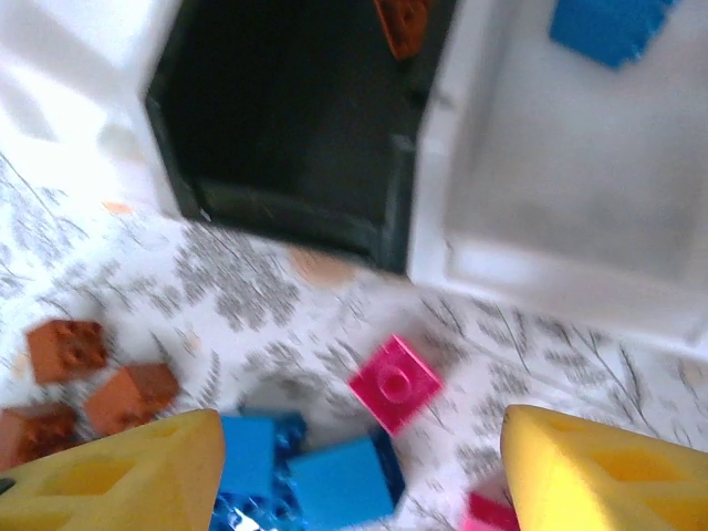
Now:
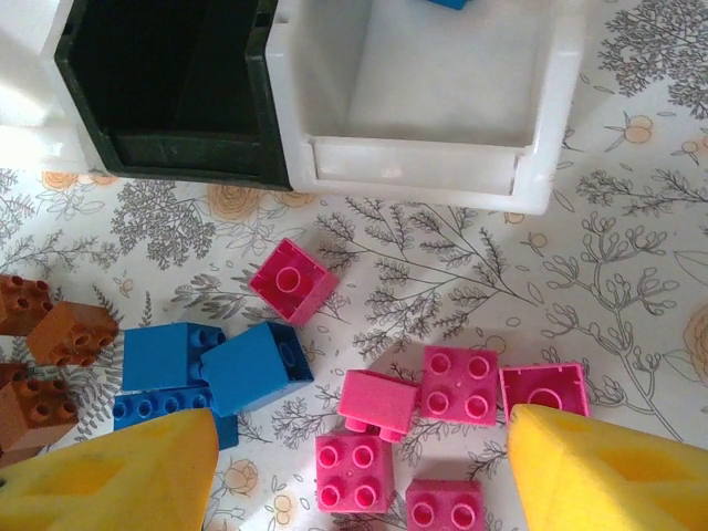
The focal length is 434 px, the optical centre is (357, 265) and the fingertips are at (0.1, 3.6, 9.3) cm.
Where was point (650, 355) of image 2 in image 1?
out of view
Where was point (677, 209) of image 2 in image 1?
out of view
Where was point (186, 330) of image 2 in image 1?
[272, 429]
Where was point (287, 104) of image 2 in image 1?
[432, 200]
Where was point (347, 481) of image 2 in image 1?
out of view
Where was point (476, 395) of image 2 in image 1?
out of view
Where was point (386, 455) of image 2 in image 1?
out of view
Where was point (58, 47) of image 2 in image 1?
[149, 85]
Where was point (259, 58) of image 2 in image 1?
[411, 148]
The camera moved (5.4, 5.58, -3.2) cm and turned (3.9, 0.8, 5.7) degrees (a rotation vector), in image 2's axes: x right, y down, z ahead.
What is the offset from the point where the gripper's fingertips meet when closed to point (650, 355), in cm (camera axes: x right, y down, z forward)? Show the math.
Match in image 1: out of view, so can't triangulate
Depth by eye ≈ 18.5 cm
Right of the camera ≈ 12.7 cm
Down from the camera ≈ 3.9 cm
Offset = (right, down, depth) - fingertips = (12.7, 3.9, 18.5) - (0.1, 3.6, 9.3) = (12.6, 0.3, 9.2) cm
Is that point where the fingertips would close? no
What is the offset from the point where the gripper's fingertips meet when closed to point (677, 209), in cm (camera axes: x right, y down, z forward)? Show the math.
Match in image 1: out of view, so can't triangulate
Depth by eye ≈ 19.5 cm
Right of the camera ≈ 14.6 cm
Down from the camera ≈ -2.5 cm
Offset = (right, down, depth) - fingertips = (14.6, -2.5, 19.5) - (0.1, 3.6, 9.3) = (14.5, -6.1, 10.2) cm
Is that point where the fingertips would close? no
